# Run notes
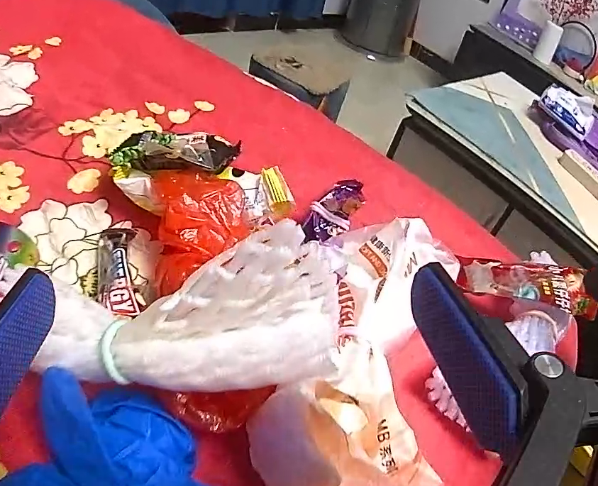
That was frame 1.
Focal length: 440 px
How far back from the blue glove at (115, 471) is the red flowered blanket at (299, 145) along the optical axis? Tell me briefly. 22.4 centimeters, approximately.
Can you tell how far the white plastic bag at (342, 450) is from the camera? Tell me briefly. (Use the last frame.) 12.8 centimeters or so.
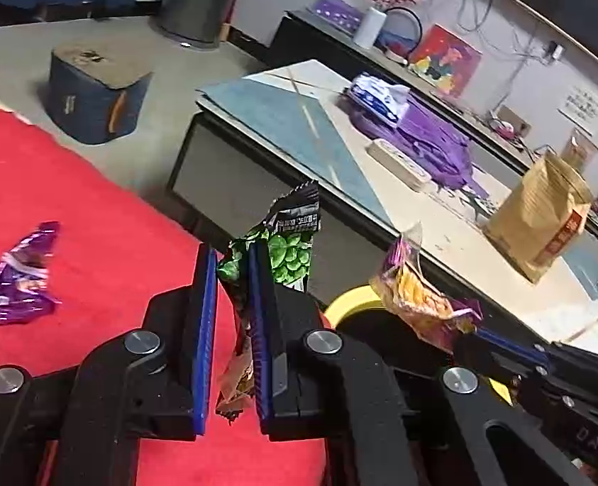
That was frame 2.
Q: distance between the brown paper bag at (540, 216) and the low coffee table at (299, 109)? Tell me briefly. 62.5 centimeters or so.
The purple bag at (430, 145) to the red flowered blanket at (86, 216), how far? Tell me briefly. 99.2 centimeters
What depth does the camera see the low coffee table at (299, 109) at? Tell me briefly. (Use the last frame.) It's about 102.3 centimeters away.
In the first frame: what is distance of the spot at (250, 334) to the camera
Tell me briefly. Depth: 12.5 centimeters.
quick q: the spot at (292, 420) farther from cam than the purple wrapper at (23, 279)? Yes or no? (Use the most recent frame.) no
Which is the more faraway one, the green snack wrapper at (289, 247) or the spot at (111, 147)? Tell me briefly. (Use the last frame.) The spot at (111, 147) sits farther back.
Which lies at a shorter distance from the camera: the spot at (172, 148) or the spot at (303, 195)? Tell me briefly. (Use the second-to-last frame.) The spot at (172, 148) is closer to the camera.
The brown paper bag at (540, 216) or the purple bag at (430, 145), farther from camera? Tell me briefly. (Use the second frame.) The purple bag is further away.
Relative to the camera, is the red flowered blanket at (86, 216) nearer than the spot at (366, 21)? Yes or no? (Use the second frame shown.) yes
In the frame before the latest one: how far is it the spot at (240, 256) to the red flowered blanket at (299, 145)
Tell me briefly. About 23.7 centimeters, straight-line.
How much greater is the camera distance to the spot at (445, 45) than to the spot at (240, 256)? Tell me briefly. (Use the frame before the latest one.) 217.3 centimeters more distance.
